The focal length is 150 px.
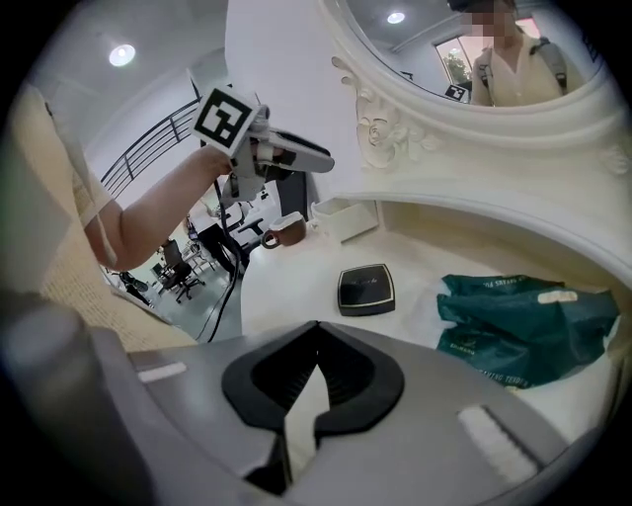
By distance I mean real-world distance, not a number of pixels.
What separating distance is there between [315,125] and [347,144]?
233 mm

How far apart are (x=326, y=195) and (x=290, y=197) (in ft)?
1.191

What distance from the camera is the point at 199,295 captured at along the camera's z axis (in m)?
2.397

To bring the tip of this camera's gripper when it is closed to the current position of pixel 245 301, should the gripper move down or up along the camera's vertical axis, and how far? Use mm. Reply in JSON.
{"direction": "down", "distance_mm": 47}

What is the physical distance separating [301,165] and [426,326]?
0.711 ft

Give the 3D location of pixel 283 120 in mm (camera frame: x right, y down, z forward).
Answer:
(-234, -854, 789)

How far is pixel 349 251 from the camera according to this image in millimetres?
278

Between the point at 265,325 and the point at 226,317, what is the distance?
199.9 centimetres

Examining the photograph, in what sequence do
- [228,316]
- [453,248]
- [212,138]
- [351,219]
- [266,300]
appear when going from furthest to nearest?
[228,316] > [351,219] > [266,300] > [453,248] > [212,138]

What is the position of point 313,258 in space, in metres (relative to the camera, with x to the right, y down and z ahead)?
(-0.012, 0.018, 0.304)

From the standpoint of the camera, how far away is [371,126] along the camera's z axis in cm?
26.4

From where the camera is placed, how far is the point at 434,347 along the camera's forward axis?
0.261 ft

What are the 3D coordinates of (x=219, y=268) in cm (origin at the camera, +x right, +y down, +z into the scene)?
(-235.3, 44.4, 313.5)

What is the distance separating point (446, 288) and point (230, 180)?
29.2cm

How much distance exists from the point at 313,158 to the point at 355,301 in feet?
0.602

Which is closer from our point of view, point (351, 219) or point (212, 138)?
point (212, 138)

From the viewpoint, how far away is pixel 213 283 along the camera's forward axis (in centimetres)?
259.4

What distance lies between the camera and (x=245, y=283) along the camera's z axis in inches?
12.68

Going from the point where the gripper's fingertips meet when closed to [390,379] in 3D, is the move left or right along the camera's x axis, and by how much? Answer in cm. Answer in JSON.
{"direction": "right", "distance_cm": 3.2}

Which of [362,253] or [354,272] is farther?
[362,253]

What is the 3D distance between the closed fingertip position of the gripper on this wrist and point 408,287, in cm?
13.1

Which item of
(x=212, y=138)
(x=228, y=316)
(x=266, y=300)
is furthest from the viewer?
(x=228, y=316)

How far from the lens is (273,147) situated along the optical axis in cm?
15.5

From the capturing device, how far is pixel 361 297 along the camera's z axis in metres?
0.158

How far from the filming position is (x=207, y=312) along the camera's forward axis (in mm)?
1852

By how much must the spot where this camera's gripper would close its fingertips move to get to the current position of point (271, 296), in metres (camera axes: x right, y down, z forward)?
(-0.077, 0.030, 0.140)

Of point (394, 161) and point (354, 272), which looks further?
point (394, 161)
